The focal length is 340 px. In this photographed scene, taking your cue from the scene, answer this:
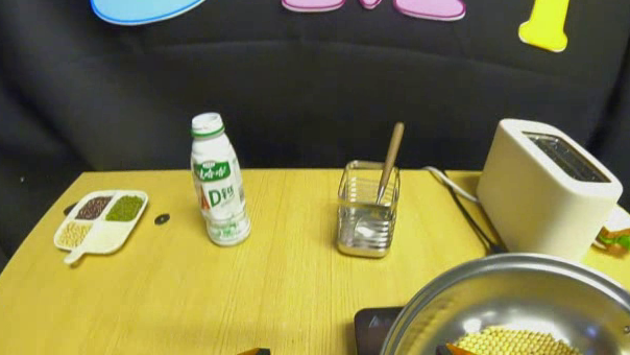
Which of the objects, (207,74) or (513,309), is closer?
(513,309)

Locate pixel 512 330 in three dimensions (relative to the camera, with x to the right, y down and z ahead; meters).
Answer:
(0.185, 0.163, 0.244)

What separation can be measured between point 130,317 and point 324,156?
53.1 centimetres

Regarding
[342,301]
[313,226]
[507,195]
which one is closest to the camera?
[342,301]

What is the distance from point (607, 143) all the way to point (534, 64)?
0.354 meters

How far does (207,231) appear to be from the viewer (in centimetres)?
50.0

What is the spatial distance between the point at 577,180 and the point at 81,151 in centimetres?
95.1

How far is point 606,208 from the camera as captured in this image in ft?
0.923

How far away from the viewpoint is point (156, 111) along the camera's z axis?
0.652 meters

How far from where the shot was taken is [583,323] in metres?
0.215

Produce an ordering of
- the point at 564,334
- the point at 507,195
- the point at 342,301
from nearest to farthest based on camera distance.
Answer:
the point at 564,334 < the point at 342,301 < the point at 507,195

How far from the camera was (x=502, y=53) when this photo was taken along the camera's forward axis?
58.6cm

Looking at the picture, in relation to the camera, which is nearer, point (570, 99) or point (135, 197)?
point (135, 197)

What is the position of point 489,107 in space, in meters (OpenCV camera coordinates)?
(0.382, -0.186, 0.655)

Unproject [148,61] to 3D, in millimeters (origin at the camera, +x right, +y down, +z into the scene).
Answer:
(-345, -274, 589)

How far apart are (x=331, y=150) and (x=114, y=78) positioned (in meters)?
0.517

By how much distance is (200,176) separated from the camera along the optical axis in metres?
0.406

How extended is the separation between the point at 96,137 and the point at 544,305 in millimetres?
871

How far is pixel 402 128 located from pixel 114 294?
487 mm

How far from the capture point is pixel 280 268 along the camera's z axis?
42.8cm

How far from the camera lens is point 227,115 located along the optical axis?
0.679 metres

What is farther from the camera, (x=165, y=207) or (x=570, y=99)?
(x=570, y=99)

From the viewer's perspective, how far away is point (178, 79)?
2.048 feet
